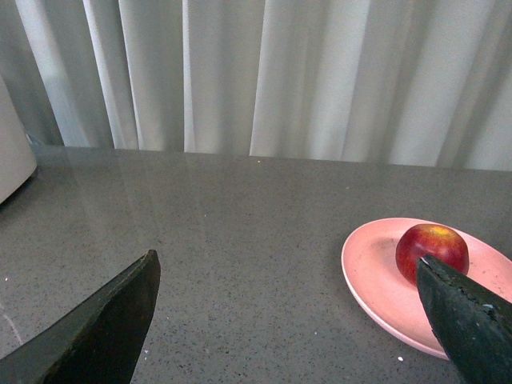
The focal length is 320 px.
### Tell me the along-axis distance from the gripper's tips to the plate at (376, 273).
23.3 cm.

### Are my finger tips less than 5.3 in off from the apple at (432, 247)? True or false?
False.

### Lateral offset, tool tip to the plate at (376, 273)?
15.0 cm to the right.

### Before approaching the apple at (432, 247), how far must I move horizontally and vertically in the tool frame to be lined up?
19.5 cm to the right and 16.4 cm down.

